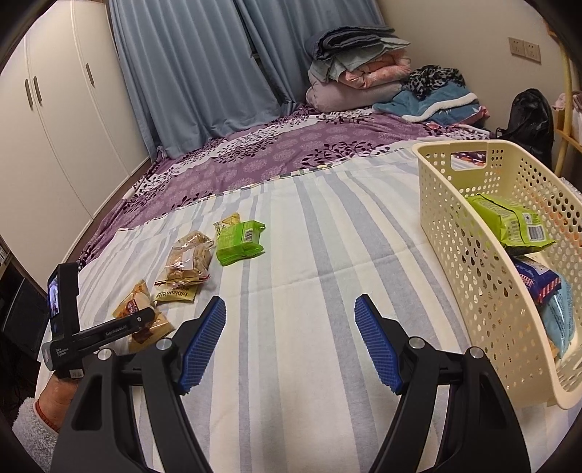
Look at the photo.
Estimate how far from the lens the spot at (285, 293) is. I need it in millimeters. 252
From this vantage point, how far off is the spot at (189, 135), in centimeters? 126.2
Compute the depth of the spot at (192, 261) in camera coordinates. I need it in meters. 0.274
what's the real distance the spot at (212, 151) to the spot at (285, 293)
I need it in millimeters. 1134
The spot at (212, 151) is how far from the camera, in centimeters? 114.1
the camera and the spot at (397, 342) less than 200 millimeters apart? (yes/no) Yes
